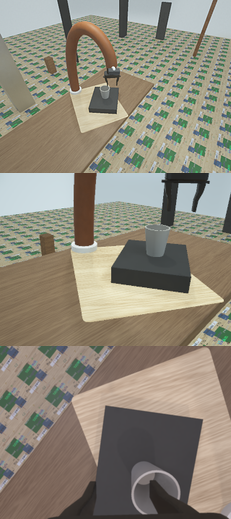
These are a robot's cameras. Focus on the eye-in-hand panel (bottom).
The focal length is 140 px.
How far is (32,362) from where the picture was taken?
0.96 meters

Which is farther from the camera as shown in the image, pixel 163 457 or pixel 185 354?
pixel 185 354

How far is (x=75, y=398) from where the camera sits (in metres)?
0.29

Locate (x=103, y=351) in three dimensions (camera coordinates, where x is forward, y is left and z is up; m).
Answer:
(0.962, 0.084, 0.562)

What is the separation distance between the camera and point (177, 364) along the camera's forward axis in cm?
29.2

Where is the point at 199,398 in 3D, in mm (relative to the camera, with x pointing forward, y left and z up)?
(299, -180, 73)

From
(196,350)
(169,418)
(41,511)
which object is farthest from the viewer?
(41,511)

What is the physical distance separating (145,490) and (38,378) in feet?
3.44

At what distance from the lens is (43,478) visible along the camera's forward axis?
1.005 ft

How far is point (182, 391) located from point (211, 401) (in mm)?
67

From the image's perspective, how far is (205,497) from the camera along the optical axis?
0.32 m

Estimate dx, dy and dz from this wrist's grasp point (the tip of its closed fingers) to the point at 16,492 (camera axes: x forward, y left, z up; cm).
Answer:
(17.3, 22.8, -7.8)

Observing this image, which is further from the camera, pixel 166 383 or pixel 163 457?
pixel 166 383

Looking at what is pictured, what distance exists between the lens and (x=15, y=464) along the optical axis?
101.3 cm

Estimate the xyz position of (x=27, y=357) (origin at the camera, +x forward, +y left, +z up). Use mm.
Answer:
(955, 602, 518)

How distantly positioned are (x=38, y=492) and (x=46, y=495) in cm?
1.8

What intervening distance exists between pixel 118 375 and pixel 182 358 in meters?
0.14

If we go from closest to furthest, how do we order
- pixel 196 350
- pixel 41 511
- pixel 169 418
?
pixel 169 418
pixel 196 350
pixel 41 511

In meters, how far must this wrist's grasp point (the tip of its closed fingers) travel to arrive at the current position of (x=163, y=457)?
0.15

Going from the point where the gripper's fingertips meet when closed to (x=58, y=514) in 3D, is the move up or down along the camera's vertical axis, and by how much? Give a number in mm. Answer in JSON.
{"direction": "down", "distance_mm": 130}

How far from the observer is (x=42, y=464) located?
304 millimetres

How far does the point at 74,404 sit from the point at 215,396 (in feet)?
1.00

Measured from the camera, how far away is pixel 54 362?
0.96 meters

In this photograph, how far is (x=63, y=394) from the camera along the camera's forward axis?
0.98 meters

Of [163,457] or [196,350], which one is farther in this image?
[196,350]

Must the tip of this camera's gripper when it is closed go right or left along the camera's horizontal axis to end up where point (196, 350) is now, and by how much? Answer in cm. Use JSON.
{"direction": "right", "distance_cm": 16.2}

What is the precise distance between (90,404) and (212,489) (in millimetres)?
335
